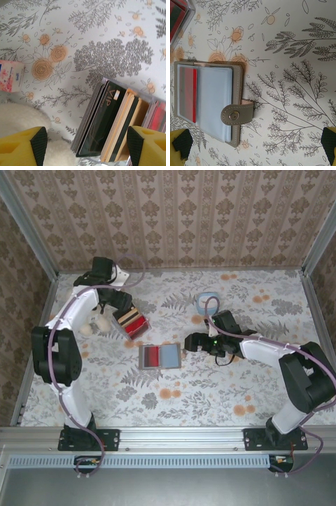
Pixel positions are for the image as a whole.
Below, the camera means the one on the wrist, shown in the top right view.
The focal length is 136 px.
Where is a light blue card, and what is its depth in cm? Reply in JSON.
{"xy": [214, 98], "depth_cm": 17.9}
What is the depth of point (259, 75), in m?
0.151
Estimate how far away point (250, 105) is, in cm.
14.8
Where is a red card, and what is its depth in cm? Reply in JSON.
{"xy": [188, 93], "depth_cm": 21.7}
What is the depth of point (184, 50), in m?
0.238
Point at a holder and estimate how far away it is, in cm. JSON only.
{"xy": [209, 103], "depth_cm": 18.6}
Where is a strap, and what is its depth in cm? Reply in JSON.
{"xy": [234, 116], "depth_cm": 13.5}
